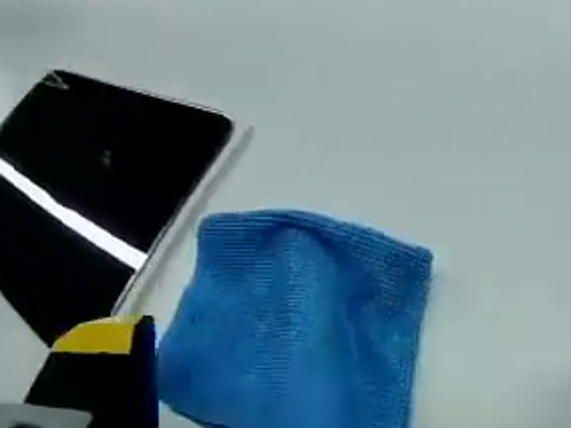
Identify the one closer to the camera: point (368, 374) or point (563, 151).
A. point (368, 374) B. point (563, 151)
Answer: A
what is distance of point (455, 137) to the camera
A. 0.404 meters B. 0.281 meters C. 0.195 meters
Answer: C
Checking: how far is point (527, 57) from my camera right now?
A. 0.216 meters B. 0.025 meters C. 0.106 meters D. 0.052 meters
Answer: A
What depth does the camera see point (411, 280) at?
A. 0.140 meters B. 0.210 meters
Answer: A
